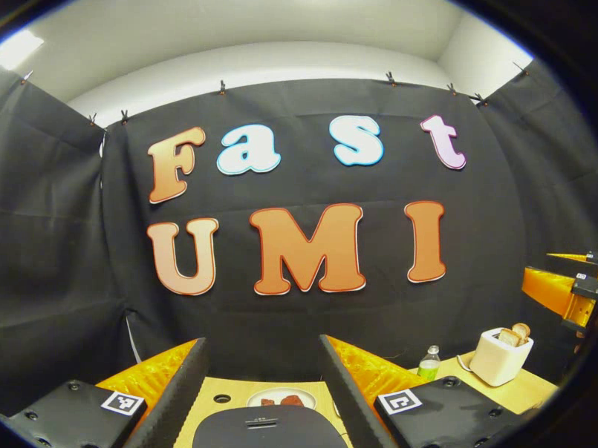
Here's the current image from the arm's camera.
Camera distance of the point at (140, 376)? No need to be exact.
7 cm

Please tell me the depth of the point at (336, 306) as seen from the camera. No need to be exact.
73 cm

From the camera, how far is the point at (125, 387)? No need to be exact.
6 cm

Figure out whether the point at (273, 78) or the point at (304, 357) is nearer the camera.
the point at (304, 357)

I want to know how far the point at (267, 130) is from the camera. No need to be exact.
85 cm

